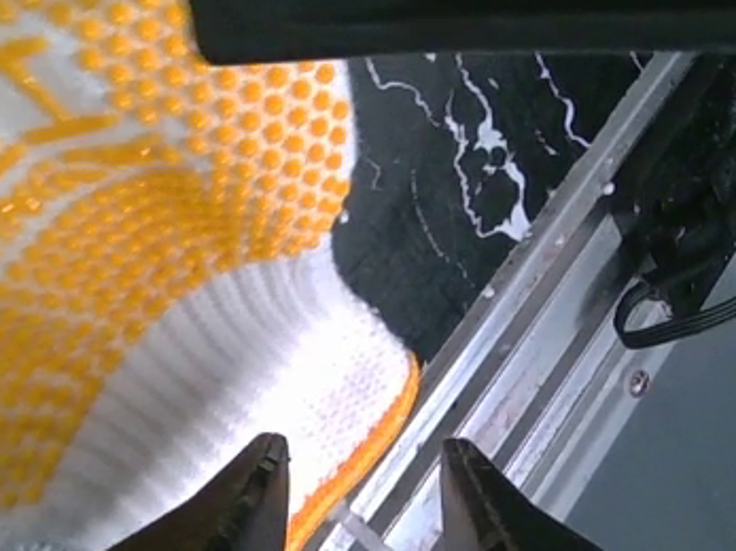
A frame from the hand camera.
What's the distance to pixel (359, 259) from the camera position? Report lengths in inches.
8.2in.
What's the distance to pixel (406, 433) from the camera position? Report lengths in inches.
9.0in.
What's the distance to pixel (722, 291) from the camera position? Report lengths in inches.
13.0in.
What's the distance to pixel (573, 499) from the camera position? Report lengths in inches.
11.3in.
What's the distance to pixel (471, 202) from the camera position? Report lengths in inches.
9.1in.
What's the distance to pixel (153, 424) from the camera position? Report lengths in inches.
5.9in.
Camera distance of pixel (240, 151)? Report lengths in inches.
5.6in.
